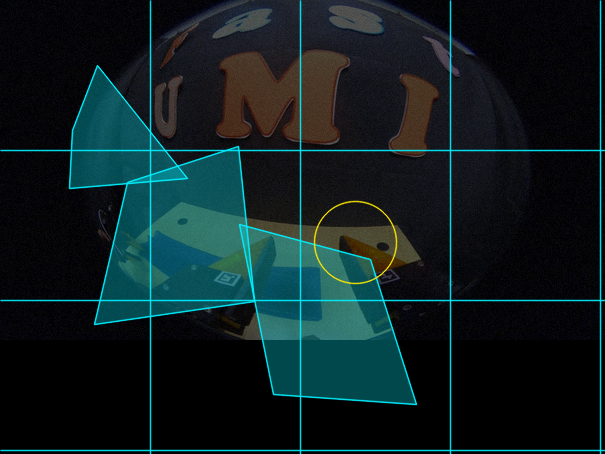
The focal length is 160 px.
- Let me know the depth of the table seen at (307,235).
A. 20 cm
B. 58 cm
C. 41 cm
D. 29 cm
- B.
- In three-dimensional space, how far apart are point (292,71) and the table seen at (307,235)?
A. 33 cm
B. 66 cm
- B.
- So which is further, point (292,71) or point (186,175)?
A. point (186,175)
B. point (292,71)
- A.
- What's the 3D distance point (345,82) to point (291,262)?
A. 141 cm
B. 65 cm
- B.
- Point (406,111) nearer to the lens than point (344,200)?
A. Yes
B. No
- A.
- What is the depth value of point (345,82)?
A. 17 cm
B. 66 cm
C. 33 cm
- C.
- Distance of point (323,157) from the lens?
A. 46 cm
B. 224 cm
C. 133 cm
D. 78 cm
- A.
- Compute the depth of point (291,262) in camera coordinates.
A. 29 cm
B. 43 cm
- B.
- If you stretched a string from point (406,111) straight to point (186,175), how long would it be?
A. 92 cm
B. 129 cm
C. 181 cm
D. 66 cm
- A.
